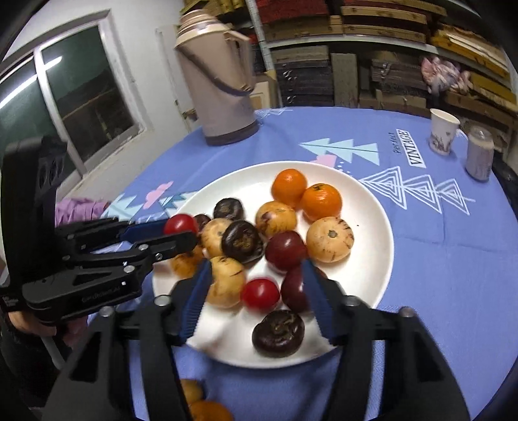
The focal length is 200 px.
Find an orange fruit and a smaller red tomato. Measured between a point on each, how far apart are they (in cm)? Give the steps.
Orange fruit: pixel (320, 200), depth ≈ 20.1 cm
Smaller red tomato: pixel (259, 294), depth ≈ 14.7 cm
Difference across the image ≈ 10.1 cm
Depth difference = 20.1 - 14.7 = 5.4 cm
Straight-line distance = √(difference across the image² + depth difference²) = √(10.1² + 5.4²) = 11.5 cm
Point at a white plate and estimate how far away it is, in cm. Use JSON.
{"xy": [223, 334], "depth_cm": 15.5}
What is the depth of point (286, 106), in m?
1.306
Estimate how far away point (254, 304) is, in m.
0.148
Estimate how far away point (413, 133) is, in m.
0.339
